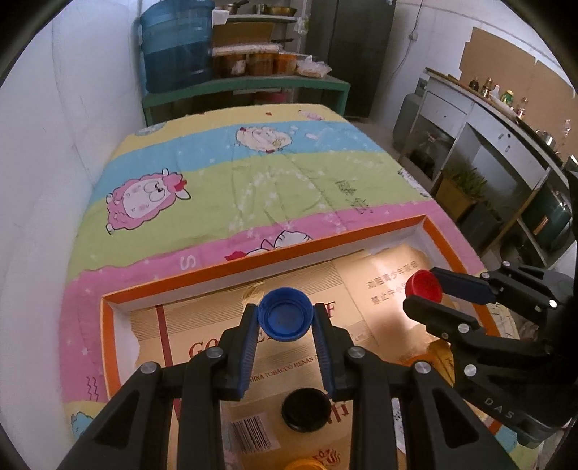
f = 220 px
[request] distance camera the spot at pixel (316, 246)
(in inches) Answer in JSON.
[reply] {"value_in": 6.6}
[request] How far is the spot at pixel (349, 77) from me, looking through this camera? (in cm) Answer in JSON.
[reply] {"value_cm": 140.6}
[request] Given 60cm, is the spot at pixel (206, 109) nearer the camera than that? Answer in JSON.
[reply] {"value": false}
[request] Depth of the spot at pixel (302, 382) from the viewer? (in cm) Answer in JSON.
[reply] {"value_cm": 12.9}
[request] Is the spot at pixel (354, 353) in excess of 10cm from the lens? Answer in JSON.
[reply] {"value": false}
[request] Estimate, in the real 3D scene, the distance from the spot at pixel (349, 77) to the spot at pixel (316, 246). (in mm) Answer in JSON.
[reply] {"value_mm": 2016}
